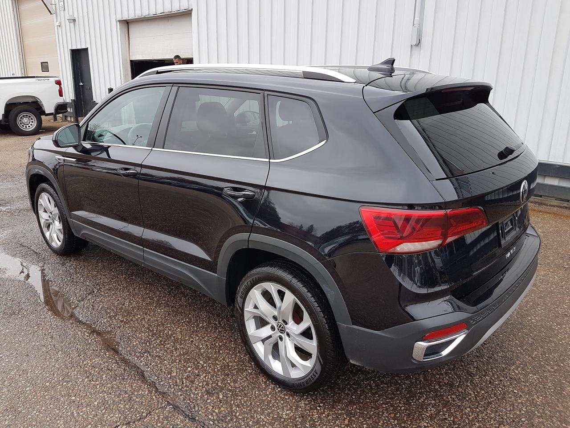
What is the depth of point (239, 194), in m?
2.064
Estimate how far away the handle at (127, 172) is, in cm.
273.6
